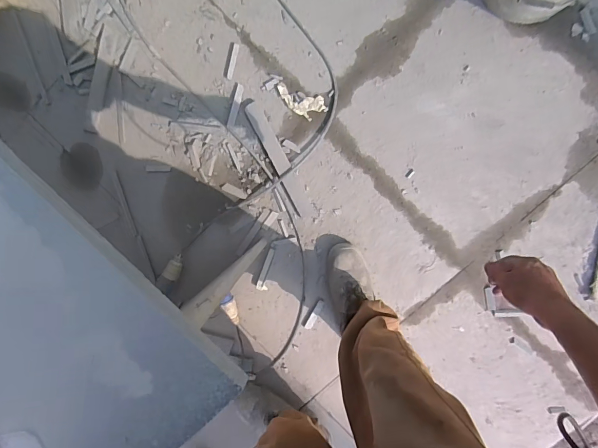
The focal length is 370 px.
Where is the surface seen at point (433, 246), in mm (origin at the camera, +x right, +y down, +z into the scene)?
(382, 64, 1034)

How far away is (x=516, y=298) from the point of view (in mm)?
455

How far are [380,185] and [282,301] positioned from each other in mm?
444

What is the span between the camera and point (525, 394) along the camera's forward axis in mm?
1047

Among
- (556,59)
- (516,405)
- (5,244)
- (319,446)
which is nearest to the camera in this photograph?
(5,244)

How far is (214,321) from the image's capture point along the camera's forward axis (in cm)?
107.3

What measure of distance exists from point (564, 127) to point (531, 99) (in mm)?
117

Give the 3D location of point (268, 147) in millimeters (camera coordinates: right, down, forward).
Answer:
(-85, -211, 1015)

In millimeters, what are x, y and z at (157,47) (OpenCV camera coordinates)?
(-381, -477, 990)

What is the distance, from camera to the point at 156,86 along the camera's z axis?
1005 millimetres

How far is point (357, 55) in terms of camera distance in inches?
38.48

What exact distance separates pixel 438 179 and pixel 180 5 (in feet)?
2.74

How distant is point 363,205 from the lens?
1033mm

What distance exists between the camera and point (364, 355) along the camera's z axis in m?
0.70

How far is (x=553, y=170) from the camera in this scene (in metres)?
0.99

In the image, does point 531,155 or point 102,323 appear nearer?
point 102,323

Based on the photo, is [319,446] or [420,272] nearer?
[319,446]

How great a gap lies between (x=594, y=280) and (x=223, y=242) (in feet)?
3.38

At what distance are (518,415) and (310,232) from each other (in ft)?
2.62

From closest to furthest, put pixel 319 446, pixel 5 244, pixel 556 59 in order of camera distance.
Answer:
pixel 5 244
pixel 319 446
pixel 556 59

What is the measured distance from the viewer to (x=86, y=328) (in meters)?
0.29

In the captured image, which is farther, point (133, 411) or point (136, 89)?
point (136, 89)

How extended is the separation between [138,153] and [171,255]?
0.995 ft
